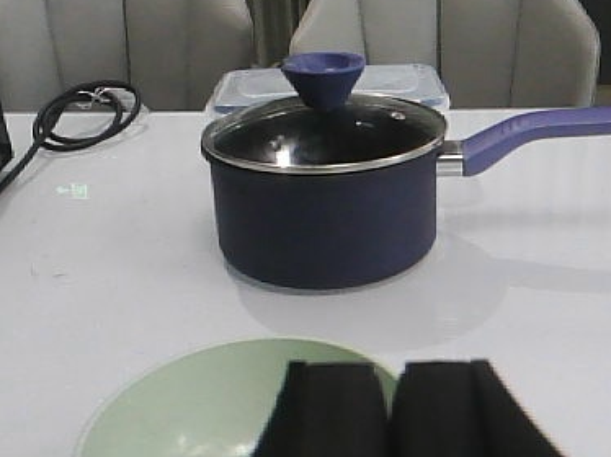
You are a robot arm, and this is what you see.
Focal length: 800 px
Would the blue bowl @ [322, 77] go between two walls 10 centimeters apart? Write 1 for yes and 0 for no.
1
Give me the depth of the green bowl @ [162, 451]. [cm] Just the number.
37.8
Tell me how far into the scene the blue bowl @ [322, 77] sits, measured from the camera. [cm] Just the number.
54.5
